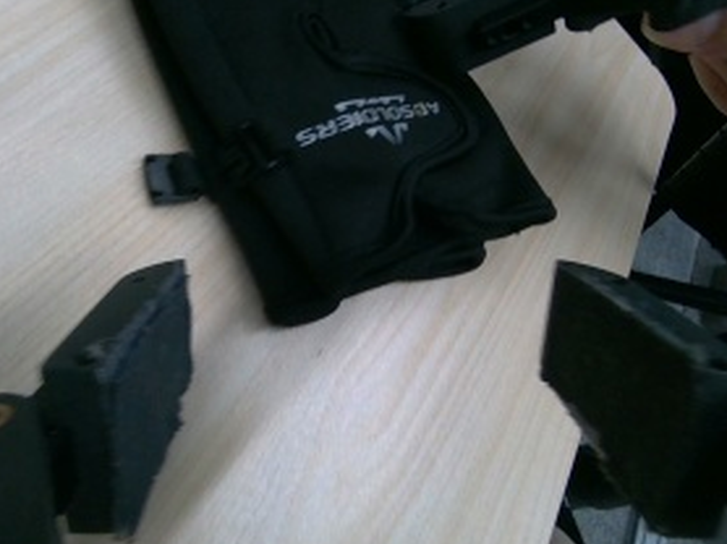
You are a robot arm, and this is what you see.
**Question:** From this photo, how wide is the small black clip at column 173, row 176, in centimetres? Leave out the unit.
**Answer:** 1.3

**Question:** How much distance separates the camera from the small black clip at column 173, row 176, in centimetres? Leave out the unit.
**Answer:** 14.8

